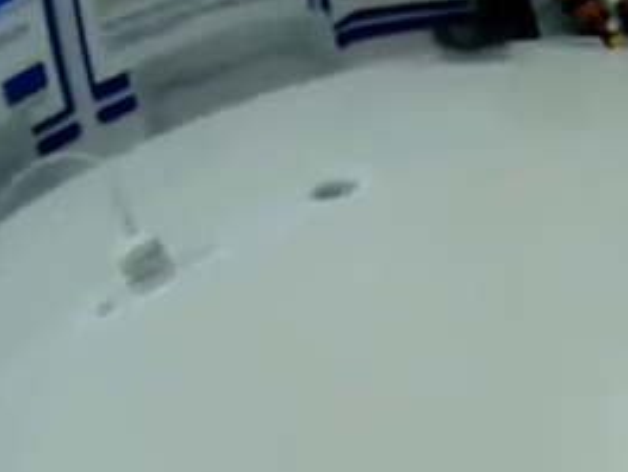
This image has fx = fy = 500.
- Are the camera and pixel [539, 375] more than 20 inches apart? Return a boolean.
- False
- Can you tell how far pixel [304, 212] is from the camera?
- ~16.5 inches.
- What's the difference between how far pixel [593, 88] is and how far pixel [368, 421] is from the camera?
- ~18.1 inches.
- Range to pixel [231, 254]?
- ~15.1 inches.
